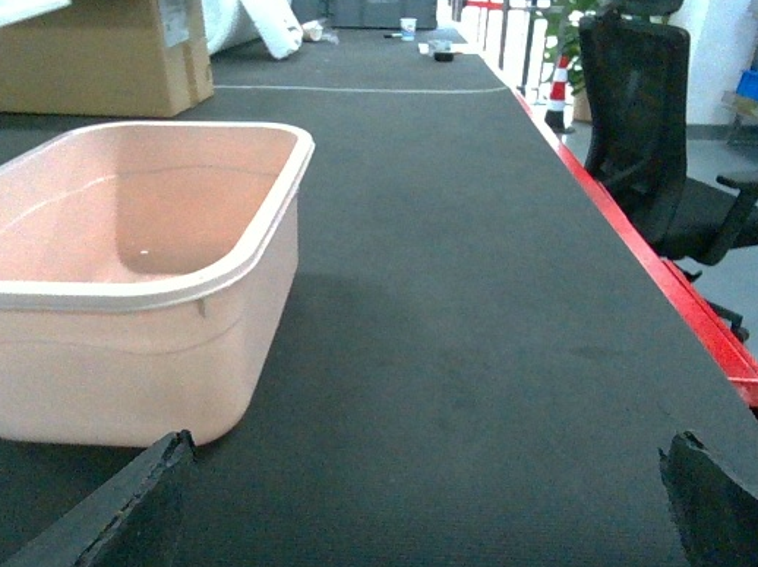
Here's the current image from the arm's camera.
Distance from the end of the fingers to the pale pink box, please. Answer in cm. roughly 27.5 centimeters
